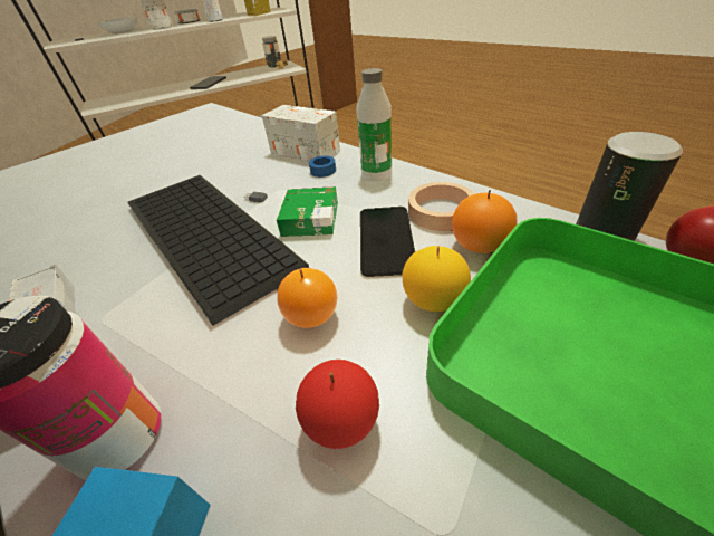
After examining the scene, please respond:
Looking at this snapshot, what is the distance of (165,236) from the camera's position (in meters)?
0.505

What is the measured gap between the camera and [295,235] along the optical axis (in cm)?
50.6

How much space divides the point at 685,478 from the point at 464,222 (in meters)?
0.279

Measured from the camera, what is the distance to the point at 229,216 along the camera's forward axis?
0.532 m

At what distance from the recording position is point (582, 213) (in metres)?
0.437

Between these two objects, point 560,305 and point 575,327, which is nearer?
point 575,327

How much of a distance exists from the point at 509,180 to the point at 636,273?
159.0cm

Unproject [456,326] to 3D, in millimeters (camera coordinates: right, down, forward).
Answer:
(101, 59, 360)

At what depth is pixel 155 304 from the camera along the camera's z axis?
426mm

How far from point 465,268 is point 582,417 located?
15.5cm

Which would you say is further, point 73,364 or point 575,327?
point 575,327

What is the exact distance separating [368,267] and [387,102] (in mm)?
278

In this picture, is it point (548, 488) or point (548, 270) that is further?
point (548, 270)

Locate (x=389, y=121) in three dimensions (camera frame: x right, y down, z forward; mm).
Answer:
(52, -231, 560)

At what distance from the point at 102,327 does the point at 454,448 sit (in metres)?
0.395

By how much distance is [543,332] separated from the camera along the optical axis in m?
0.347

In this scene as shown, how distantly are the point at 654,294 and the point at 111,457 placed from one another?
0.518 meters

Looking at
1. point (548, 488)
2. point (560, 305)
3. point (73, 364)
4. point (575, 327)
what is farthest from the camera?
point (560, 305)

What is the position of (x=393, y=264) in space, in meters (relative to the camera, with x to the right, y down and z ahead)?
(0.044, -0.005, 0.433)

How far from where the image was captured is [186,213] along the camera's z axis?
0.547m

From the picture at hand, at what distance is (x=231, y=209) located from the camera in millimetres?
546

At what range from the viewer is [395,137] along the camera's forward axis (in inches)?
93.04

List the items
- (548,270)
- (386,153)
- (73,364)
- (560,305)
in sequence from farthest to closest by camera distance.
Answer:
(386,153), (548,270), (560,305), (73,364)
